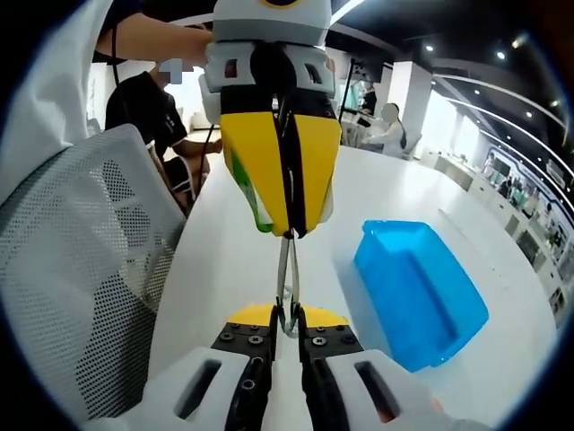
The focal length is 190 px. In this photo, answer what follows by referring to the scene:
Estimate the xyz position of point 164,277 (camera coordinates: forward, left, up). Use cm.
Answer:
(18.3, 14.7, -6.8)

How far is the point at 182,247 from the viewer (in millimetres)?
198

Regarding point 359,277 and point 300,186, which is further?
point 359,277

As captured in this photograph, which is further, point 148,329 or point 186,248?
point 186,248

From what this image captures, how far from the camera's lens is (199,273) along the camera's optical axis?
176mm

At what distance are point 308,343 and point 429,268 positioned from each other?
0.739 ft

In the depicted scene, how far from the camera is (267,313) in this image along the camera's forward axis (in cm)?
9.4

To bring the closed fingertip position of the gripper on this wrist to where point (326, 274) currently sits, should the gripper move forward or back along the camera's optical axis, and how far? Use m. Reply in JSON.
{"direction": "forward", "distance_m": 0.074}

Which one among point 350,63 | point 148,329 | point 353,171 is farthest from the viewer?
point 350,63

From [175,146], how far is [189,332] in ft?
2.78

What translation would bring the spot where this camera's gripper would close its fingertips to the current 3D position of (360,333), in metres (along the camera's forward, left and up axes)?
(0.019, -0.063, -0.044)

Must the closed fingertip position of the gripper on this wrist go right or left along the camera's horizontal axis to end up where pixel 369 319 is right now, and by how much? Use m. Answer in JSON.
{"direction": "right", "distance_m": 0.075}

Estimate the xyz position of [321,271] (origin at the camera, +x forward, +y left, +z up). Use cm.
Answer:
(20.2, -3.6, -5.7)

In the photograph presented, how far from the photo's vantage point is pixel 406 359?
105 millimetres

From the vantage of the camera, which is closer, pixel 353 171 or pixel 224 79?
pixel 224 79

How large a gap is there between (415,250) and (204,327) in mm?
277

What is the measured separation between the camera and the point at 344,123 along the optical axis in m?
1.94

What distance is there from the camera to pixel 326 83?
83 millimetres

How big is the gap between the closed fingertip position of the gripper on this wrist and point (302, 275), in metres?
0.07

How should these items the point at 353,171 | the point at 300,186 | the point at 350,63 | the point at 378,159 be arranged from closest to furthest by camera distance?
the point at 300,186
the point at 353,171
the point at 378,159
the point at 350,63

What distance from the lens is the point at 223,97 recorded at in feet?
0.22

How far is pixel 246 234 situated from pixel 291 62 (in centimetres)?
19.5

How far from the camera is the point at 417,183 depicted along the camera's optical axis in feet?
1.72

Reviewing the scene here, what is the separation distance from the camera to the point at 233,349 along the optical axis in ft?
0.20

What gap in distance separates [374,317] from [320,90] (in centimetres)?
19.5

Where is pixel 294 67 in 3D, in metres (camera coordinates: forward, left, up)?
(0.082, -0.003, 0.085)
